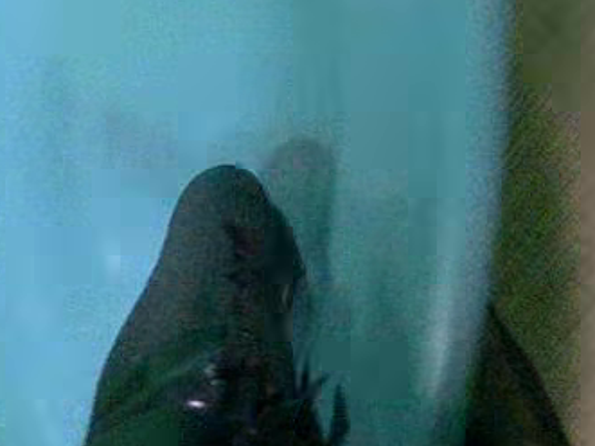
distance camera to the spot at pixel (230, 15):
11 centimeters
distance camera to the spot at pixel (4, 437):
17 centimeters
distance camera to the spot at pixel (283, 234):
8 centimeters
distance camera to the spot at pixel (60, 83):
16 centimeters
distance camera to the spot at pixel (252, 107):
11 centimeters
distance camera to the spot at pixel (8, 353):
17 centimeters
